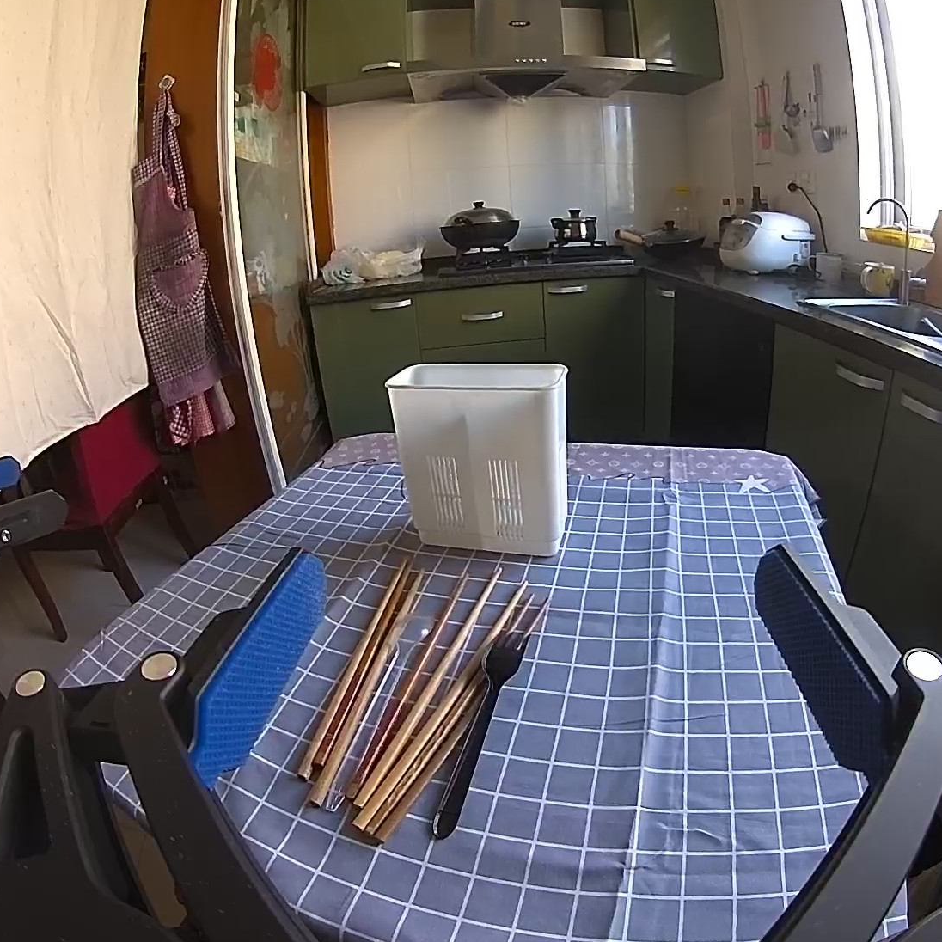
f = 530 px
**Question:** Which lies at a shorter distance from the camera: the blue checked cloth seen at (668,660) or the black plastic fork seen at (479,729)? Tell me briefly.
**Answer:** Looks like the black plastic fork.

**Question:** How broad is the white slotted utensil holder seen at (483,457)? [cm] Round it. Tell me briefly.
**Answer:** 14 centimeters wide.

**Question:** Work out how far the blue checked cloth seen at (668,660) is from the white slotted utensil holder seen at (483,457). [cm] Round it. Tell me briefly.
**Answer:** Roughly 21 centimeters.

